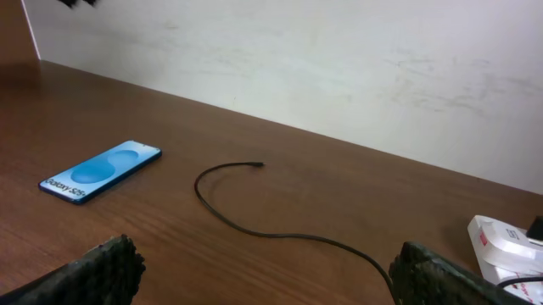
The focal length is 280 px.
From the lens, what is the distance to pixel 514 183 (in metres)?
0.53

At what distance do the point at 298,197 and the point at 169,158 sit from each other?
22.7cm

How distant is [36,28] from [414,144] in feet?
3.71

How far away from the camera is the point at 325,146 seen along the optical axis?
0.58 metres

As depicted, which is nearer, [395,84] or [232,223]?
[232,223]

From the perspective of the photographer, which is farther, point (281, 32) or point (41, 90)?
point (41, 90)

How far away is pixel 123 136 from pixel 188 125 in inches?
5.14

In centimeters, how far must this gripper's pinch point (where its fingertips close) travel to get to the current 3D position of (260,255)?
23.4

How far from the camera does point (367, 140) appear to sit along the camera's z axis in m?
0.60

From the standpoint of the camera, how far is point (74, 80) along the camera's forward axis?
2.489ft

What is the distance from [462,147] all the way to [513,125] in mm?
85

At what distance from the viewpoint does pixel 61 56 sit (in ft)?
2.82

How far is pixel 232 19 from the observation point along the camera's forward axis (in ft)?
2.00

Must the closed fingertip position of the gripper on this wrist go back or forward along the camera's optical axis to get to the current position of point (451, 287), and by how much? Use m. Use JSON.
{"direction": "back", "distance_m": 0.028}

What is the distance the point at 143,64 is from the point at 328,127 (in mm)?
529

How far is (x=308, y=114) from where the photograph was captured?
63.3 centimetres

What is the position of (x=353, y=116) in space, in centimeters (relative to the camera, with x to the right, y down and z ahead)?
(18.2, -7.6, 59.6)

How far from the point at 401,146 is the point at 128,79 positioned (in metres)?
0.75

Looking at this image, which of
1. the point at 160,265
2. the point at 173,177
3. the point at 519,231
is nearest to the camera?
the point at 160,265

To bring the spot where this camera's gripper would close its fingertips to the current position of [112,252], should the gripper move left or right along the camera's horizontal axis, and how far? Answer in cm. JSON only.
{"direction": "left", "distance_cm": 4.6}

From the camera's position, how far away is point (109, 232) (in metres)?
0.31

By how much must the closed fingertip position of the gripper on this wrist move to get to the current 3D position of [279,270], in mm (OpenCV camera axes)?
(12, 94, 203)

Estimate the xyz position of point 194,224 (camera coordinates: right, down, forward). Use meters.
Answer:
(-0.093, 0.091, 0.343)

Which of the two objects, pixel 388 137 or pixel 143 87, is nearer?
pixel 388 137

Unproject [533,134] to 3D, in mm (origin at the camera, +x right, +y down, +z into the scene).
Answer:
(471, -31, 487)

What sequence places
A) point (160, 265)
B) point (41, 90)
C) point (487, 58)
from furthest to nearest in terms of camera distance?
1. point (41, 90)
2. point (487, 58)
3. point (160, 265)

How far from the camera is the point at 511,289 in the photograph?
0.28 meters
